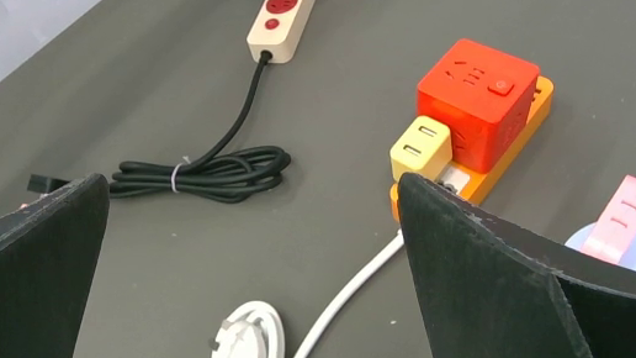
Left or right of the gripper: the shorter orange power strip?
It's right for the shorter orange power strip.
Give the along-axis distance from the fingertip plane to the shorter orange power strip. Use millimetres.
103mm along the approach axis.
